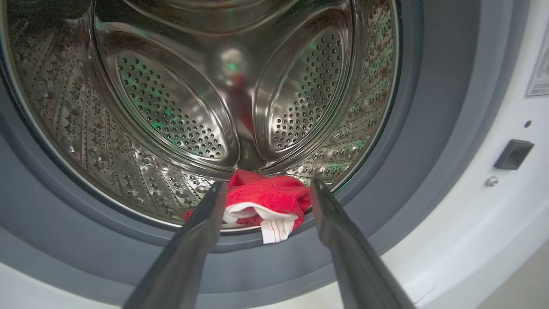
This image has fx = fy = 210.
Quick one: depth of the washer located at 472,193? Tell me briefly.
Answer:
About 0.147 metres.
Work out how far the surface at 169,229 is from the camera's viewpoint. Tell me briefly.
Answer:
0.221 metres.
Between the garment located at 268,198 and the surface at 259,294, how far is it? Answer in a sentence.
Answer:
The distance is about 0.082 metres.
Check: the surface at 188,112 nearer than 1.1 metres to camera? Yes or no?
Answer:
Yes
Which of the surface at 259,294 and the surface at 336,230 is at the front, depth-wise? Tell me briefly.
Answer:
The surface at 336,230, I think.
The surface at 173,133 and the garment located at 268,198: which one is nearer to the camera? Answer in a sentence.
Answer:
The garment located at 268,198 is the nearer one.
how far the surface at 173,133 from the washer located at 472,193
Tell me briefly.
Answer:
Approximately 0.496 metres.
